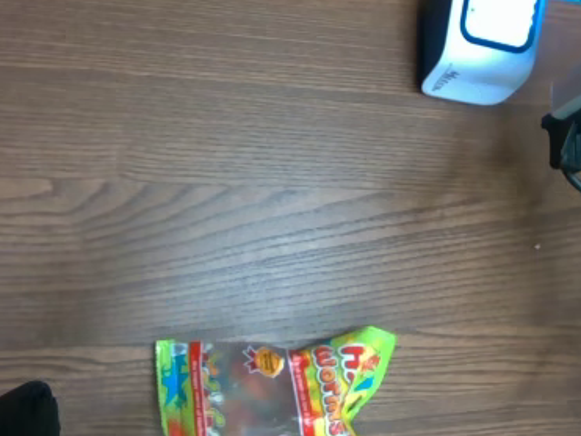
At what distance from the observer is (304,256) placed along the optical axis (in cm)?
42.2

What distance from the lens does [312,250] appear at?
0.425m

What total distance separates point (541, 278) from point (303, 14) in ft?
1.089

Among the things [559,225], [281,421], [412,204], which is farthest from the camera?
[559,225]

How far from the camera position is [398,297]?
434 mm

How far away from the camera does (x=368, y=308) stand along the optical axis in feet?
1.398

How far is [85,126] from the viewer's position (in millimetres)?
403

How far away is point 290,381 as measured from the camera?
36.1 cm

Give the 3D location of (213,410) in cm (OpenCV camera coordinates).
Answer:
(-5.3, 13.3, 35.1)

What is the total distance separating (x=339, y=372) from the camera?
0.373 m

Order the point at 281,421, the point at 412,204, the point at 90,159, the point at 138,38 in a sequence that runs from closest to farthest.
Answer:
the point at 281,421
the point at 90,159
the point at 138,38
the point at 412,204

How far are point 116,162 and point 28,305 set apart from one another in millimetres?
122

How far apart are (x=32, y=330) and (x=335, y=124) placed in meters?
0.288

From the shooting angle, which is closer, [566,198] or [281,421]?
[281,421]

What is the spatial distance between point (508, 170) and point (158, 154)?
0.324 metres

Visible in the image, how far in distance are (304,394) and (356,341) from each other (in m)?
0.058

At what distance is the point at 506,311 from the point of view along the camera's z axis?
1.497ft

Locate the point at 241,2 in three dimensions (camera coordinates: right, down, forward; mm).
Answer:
(-42, -189, 453)

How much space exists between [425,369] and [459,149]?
20.6 centimetres

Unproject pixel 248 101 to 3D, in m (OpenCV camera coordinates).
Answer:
(-0.035, -0.099, 0.437)

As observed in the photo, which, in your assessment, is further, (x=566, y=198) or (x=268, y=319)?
(x=566, y=198)

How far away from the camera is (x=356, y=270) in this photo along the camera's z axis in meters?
0.430

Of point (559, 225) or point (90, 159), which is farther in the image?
point (559, 225)
